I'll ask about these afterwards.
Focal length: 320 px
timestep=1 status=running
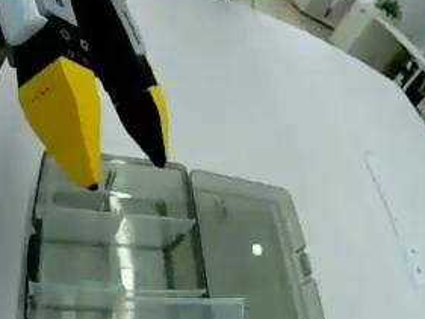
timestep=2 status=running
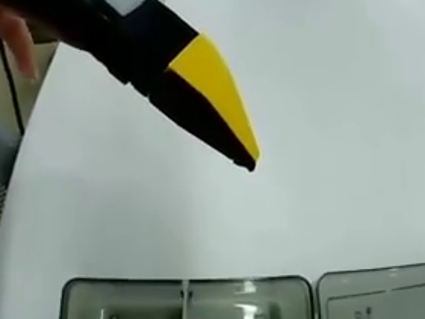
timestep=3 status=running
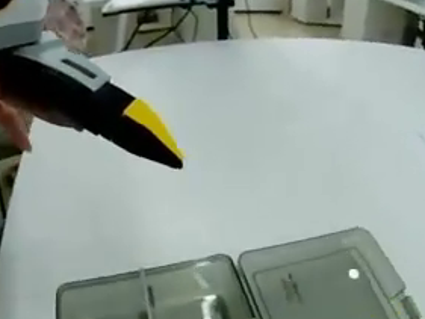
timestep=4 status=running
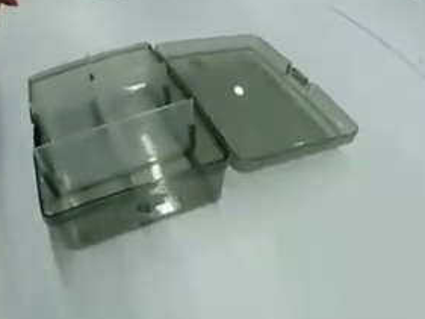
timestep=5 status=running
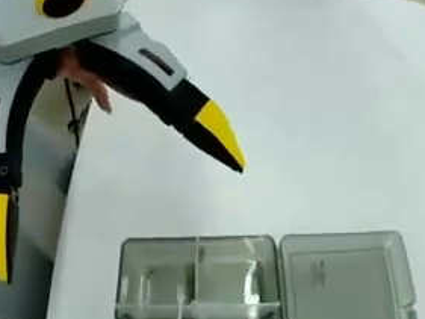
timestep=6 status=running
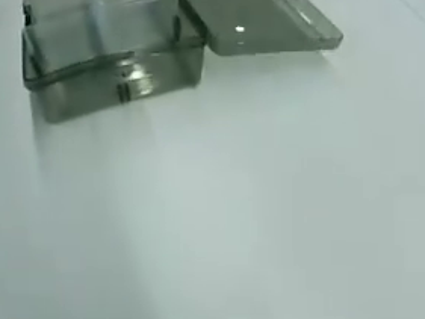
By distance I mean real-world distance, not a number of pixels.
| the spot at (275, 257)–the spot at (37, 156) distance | 16.0cm. |
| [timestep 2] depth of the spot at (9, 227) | 18.9cm. |
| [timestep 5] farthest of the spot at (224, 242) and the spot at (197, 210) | The spot at (197, 210). |
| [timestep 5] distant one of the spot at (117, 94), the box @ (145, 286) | The spot at (117, 94). |
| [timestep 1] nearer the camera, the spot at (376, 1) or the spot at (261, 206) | The spot at (261, 206). |
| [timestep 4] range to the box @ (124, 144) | 21.5cm. |
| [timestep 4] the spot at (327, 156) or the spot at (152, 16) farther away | The spot at (152, 16). |
